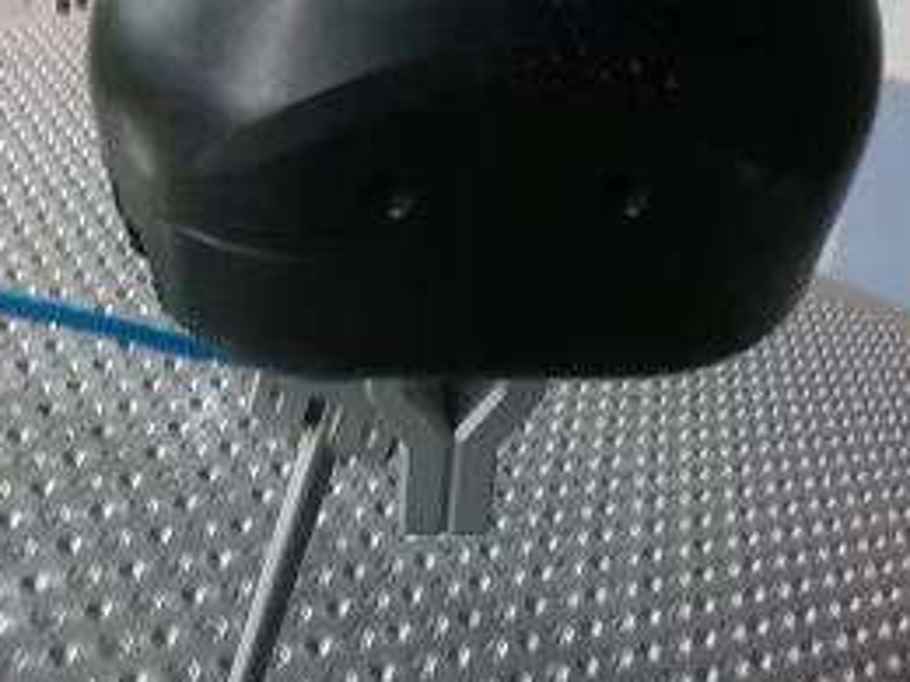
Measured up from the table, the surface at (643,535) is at 0.0 inches.
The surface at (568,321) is 7.1 inches above the table.
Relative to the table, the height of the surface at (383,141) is 7.5 inches.
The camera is 8.4 inches above the table.
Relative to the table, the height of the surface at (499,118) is 7.7 inches.
